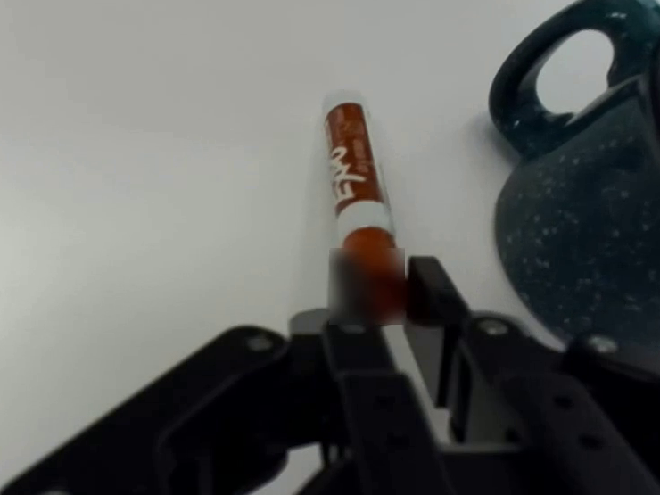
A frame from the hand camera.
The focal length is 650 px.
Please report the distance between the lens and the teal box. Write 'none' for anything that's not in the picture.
none
Please tell me the depth of the spot at pixel (x=144, y=457) as seen from the camera.
3.5 in
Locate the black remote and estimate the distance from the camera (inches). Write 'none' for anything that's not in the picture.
none
Is the spot at pixel (x=293, y=70) less than 24 in out from the lens? Yes or no?
Yes
Can you tell if the dark speckled cup is more than 5 in away from the camera? Yes or no? Write 'none' for anything that's not in the picture.
Yes
